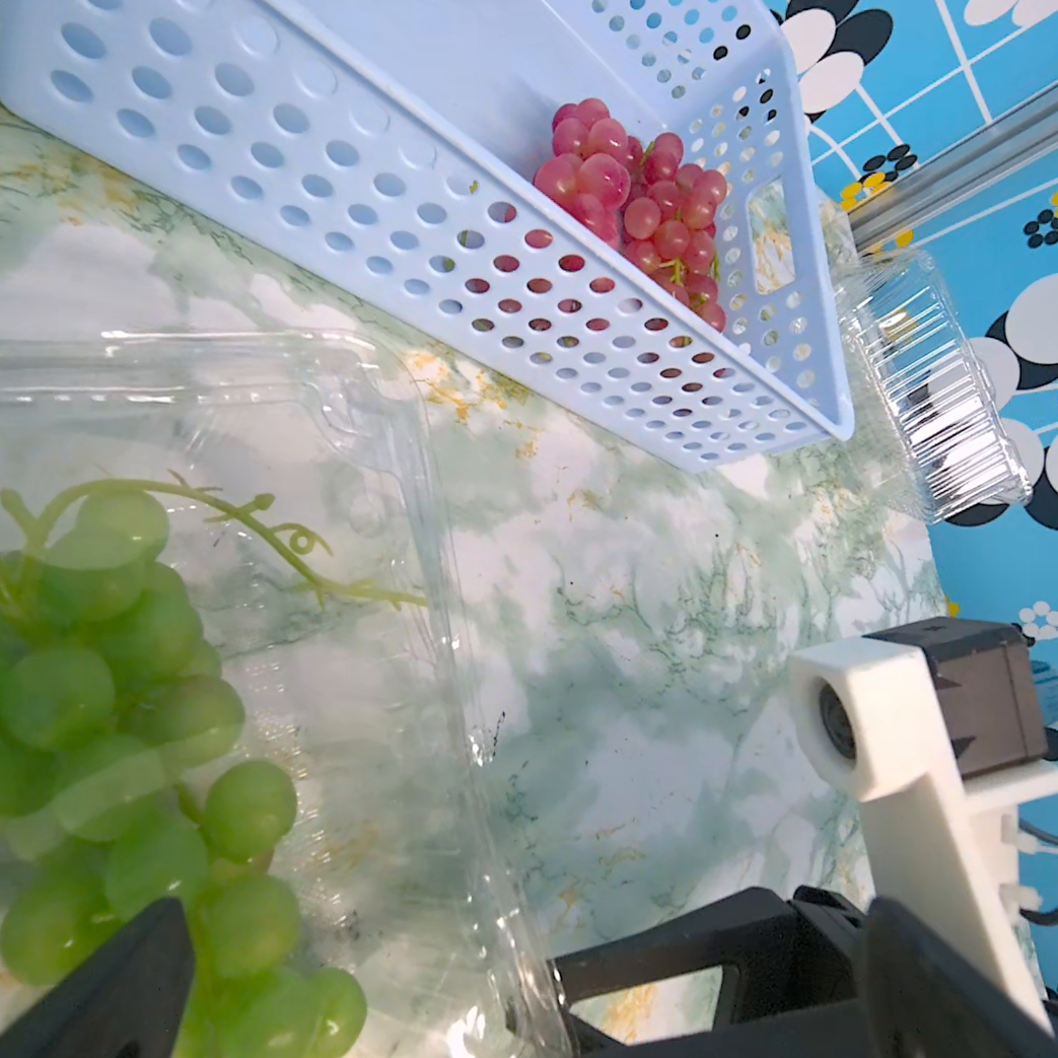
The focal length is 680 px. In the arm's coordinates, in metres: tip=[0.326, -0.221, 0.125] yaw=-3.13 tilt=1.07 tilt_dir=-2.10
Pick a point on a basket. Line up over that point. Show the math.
Basket: pixel (306, 156)
Spot straight below the gripper: (203, 897)
Offset right in the image ~ -0.021 m (measured in the arm's xy plane; from this camera angle, the point appears right of the landing spot)
Offset up in the image ~ 0.176 m
Image right, in the arm's axes = (cos(yaw), sin(yaw)) = (cos(-3.13), sin(-3.13)) = (-1.000, -0.012)
Image up, in the arm's axes = (-sin(yaw), cos(yaw)) = (0.012, -1.000)
Move = offset right * image right + offset up * image up = -0.021 * (-1.000, -0.012) + 0.176 * (0.012, -1.000) = (0.023, -0.176) m
New position = tip + move = (0.326, -0.221) + (0.023, -0.176) = (0.349, -0.397) m
Length of the move = sqrt(0.023**2 + (-0.176)**2) = 0.177 m
Already lined up (within 0.02 m)? 0.177 >= 0.02, so no
